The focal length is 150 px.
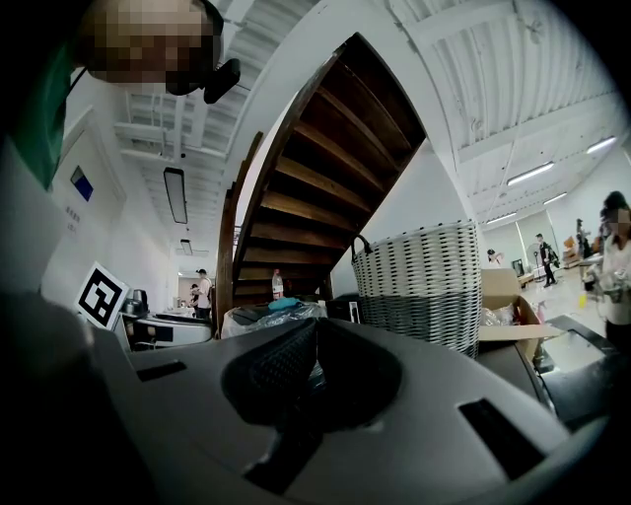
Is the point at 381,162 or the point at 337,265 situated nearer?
the point at 381,162

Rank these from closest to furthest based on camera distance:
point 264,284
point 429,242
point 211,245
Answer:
point 429,242, point 264,284, point 211,245

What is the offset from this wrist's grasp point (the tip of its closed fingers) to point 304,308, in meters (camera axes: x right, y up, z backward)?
(-0.060, -0.281, -0.689)

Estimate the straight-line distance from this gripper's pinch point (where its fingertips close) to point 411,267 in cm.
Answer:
28.1

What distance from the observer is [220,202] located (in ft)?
7.634

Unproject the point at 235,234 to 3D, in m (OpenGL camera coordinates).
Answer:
(-0.975, 0.170, -1.663)

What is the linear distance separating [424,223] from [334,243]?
1.060 m

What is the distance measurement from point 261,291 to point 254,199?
1212 millimetres

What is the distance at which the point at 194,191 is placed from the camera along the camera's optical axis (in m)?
1.922

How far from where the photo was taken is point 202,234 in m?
3.411

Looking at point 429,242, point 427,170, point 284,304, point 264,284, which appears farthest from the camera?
point 264,284

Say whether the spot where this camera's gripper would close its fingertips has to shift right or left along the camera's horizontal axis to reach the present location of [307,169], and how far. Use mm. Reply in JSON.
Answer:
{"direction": "left", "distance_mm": 66}

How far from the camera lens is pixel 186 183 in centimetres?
170.7

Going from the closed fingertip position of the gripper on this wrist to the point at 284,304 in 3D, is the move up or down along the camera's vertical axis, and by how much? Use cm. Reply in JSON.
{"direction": "down", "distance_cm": 26.9}

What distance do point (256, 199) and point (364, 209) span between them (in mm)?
1172

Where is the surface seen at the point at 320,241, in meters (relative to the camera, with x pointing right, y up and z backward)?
(0.055, 0.085, -1.735)

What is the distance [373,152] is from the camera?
1.206 m

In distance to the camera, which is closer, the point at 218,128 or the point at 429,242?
the point at 429,242

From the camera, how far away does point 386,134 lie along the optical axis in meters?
1.141

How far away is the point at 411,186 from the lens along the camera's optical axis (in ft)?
4.663

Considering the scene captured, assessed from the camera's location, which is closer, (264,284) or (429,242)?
(429,242)

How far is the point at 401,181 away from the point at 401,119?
66.9 cm

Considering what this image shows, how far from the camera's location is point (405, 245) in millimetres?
298

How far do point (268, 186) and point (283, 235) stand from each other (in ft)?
1.580

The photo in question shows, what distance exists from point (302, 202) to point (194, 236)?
384.4cm

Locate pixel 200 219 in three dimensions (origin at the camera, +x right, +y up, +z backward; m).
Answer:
(-2.487, 0.623, -2.717)

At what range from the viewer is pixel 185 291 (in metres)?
4.356
